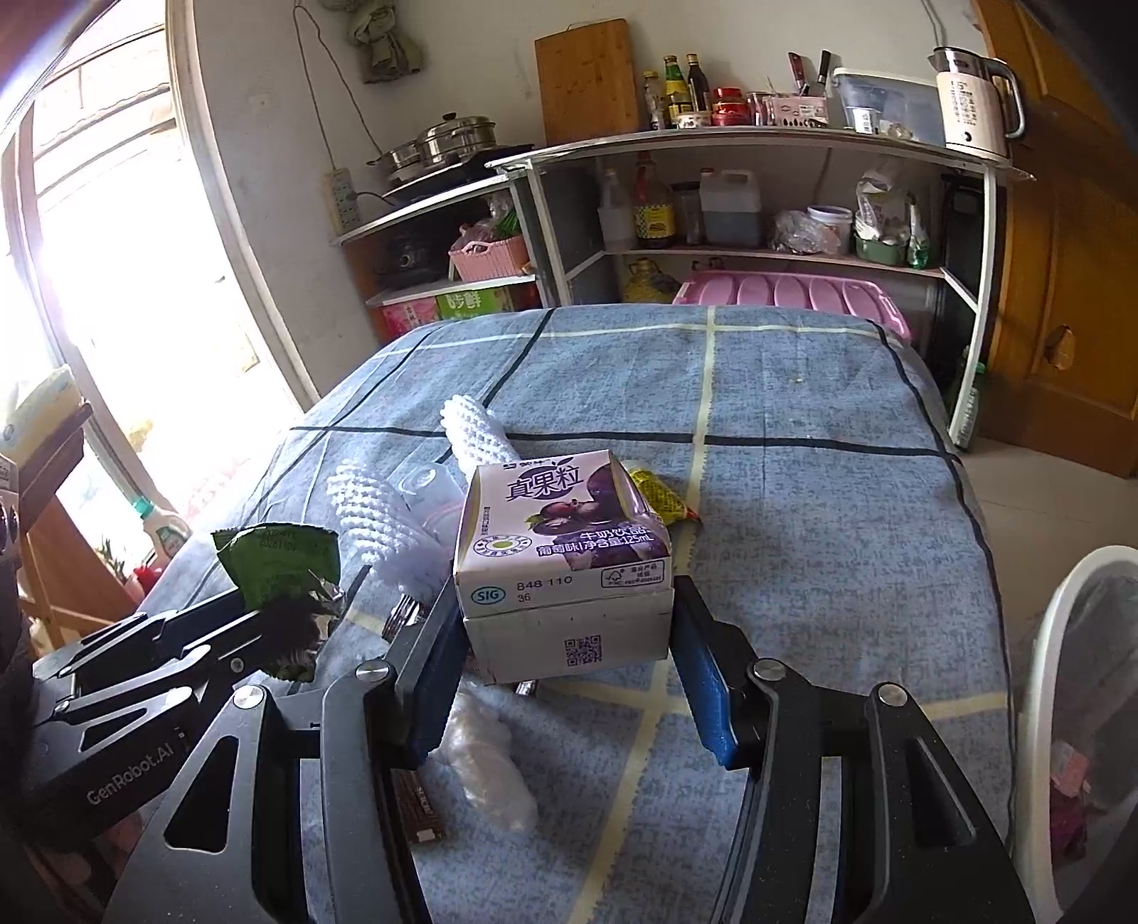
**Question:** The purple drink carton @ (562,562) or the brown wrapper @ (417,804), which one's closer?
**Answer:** Should be the purple drink carton.

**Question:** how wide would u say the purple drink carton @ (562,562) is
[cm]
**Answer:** That'd be about 5 cm.

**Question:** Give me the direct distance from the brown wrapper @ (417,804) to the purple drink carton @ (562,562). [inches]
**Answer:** Straight line: 5 in.

